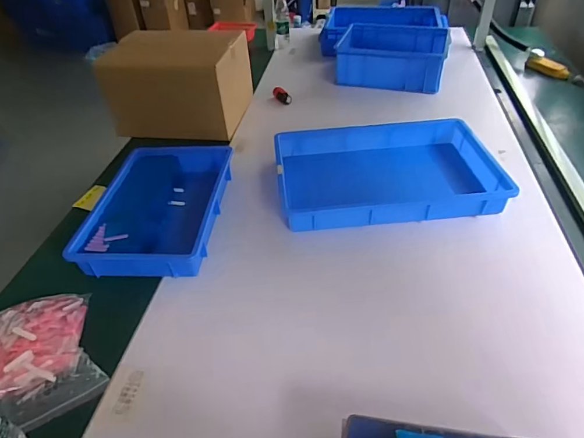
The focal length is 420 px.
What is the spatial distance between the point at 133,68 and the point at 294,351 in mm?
930

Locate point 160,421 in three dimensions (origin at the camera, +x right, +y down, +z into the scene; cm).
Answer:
(-22.9, 35.1, 73.2)

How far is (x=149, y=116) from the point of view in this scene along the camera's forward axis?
1.358 m

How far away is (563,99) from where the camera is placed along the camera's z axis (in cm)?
166.7

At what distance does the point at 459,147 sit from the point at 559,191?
11.39 inches

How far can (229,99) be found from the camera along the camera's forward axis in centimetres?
134.5

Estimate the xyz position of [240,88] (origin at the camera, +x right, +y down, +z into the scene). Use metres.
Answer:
(-0.179, -0.455, 1.474)

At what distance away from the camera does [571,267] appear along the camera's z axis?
37.01 inches

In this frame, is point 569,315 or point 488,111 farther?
point 488,111

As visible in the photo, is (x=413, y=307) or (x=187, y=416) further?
(x=413, y=307)

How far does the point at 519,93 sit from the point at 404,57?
1.412 ft

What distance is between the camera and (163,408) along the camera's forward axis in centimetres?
74.8

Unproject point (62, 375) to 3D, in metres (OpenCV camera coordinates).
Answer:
(-0.393, 0.269, 0.722)

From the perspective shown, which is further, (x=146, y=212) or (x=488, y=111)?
(x=488, y=111)

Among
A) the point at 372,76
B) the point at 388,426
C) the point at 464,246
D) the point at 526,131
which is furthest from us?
the point at 372,76

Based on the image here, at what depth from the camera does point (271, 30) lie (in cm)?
196.1

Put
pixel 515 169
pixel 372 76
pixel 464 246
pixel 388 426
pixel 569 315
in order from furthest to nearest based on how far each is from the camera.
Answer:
pixel 372 76 > pixel 515 169 > pixel 464 246 > pixel 569 315 > pixel 388 426

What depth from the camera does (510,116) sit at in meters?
1.414

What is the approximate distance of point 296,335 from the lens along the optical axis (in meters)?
0.932

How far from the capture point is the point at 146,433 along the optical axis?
2.327 ft

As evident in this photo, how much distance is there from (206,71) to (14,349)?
0.852 m

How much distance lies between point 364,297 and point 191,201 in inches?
20.15

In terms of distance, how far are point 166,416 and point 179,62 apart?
0.968m
